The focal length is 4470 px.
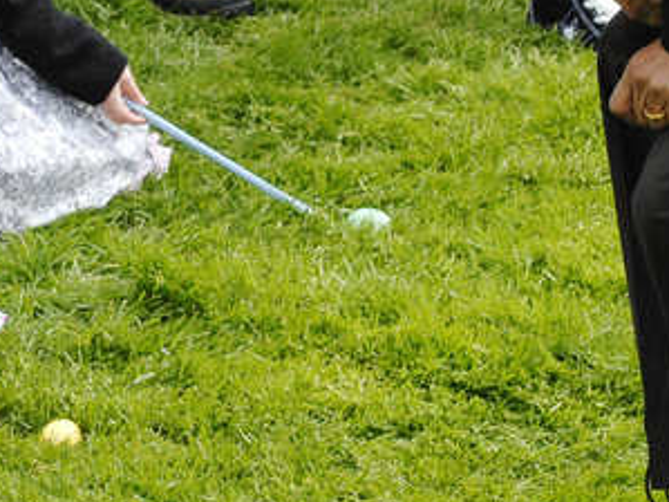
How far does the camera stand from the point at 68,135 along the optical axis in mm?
10271

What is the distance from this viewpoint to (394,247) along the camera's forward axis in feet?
32.3

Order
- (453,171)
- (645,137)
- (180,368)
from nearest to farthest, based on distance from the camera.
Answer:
(645,137) → (180,368) → (453,171)

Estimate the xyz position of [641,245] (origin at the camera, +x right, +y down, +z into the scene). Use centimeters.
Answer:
(46, -1, 671)

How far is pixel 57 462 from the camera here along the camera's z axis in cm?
819

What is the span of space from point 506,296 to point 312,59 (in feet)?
7.71

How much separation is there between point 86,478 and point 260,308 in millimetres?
1236

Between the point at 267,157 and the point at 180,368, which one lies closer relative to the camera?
the point at 180,368

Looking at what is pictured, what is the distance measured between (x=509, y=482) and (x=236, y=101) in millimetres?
3246

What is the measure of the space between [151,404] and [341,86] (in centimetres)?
300

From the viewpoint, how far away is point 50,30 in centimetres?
1008

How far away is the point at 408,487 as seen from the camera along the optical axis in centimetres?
816

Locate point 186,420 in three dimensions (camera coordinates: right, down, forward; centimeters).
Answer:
(-28, 32, 851)

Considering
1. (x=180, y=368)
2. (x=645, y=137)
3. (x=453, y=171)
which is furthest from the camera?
(x=453, y=171)

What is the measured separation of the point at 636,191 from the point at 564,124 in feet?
14.6

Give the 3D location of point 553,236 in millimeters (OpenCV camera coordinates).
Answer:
(488, -32, 9964)

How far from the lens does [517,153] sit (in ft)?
35.2

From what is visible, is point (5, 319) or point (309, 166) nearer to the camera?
point (5, 319)

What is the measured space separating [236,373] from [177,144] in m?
2.08

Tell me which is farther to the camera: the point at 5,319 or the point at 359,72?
the point at 359,72

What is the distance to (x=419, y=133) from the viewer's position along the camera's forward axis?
11.0 metres

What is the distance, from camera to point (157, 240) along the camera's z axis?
10.00 m

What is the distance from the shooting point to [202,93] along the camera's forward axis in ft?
37.1
